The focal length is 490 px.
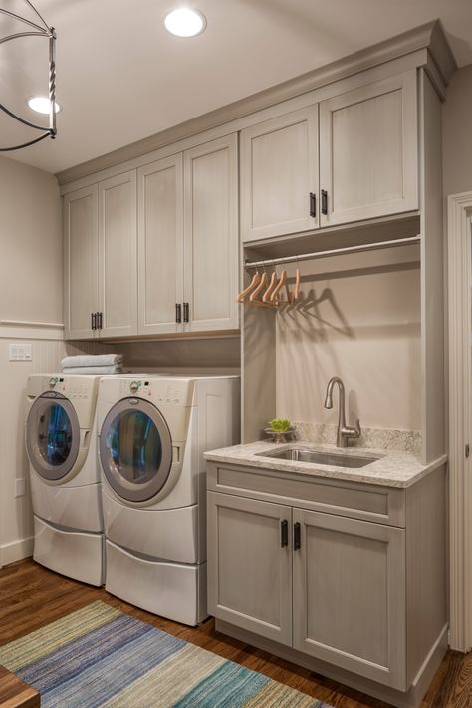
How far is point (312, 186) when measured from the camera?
2363 mm

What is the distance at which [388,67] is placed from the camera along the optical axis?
214cm

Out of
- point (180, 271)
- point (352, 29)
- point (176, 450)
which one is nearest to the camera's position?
point (352, 29)

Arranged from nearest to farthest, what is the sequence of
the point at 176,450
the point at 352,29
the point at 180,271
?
the point at 352,29 < the point at 176,450 < the point at 180,271

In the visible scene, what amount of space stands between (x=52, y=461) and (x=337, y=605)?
194 cm

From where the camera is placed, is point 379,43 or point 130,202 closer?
point 379,43

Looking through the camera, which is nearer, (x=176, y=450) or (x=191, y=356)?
(x=176, y=450)

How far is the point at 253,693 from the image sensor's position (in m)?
1.96

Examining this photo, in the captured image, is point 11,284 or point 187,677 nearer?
point 187,677

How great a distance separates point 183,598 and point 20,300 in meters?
2.20

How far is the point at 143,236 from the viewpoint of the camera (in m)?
3.12

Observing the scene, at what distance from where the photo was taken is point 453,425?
2281mm

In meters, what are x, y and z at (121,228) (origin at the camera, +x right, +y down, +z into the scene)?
(-0.75, -0.83, 3.26)

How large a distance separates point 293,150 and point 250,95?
403 millimetres

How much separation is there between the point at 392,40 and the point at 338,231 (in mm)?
802

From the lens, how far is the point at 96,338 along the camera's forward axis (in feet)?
11.3

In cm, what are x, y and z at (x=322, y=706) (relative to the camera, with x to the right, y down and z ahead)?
(33, 135, 188)

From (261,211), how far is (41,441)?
6.55 feet

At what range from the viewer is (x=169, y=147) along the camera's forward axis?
2.99 metres

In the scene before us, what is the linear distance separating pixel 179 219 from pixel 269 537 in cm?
184

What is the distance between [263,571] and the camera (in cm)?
219

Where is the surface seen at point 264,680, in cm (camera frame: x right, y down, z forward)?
(12, 135, 204)

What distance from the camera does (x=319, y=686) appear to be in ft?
6.57
